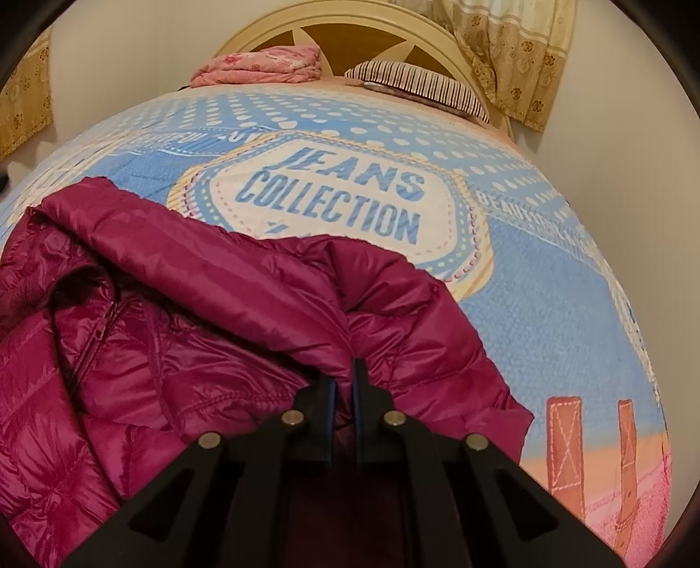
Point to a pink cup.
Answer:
I can't see the pink cup here.
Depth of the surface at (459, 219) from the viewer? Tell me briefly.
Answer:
About 26.2 cm.
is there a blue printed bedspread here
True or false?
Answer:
True.
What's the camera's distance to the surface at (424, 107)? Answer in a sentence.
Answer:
The depth is 81.2 cm.
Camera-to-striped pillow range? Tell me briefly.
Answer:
Roughly 81.8 cm from the viewpoint.
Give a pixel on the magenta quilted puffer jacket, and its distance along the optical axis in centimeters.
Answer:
(183, 315), 11.9 cm
